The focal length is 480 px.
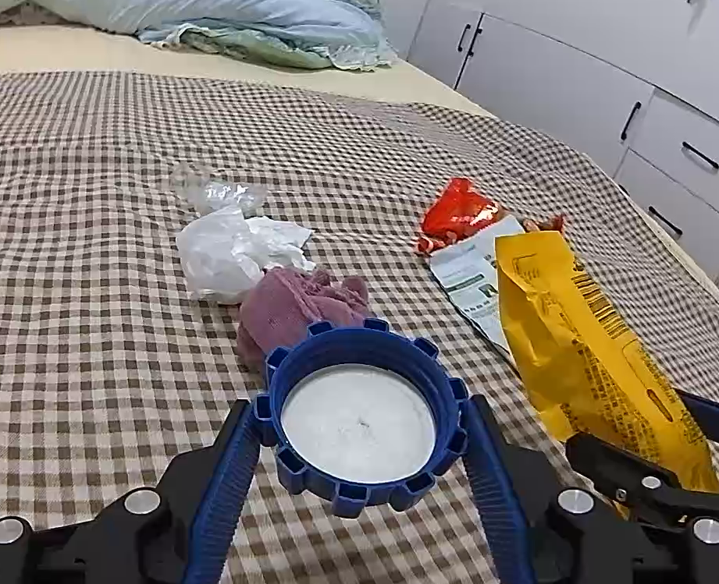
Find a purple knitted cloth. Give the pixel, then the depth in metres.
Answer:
[297,304], 0.233 metres

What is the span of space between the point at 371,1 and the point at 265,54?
1137mm

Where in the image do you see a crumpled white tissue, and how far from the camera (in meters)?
[235, 253], 0.289 meters

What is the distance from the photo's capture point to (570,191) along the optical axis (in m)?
0.691

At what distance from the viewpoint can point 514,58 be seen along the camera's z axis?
4.972 feet

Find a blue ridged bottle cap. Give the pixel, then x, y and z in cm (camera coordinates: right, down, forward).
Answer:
(360,418), at (0.0, 3.1, 11.6)

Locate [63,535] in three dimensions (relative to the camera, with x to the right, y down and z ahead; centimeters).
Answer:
(-5.1, 4.2, 6.4)

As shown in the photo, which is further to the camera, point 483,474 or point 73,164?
point 73,164

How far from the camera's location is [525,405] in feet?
1.001

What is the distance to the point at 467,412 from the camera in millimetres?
108

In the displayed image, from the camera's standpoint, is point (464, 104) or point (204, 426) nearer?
point (204, 426)

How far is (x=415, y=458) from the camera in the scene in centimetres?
10.8

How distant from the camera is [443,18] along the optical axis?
6.029 ft

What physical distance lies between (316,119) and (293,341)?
50.8 cm

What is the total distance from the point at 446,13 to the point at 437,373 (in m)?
2.127

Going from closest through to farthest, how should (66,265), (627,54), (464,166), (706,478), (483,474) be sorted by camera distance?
1. (483,474)
2. (706,478)
3. (66,265)
4. (464,166)
5. (627,54)

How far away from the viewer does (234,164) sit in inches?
18.49

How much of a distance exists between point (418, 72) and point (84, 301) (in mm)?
1199

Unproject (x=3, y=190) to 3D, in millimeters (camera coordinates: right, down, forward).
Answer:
(-293, -84, 311)

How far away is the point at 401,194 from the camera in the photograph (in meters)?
0.483
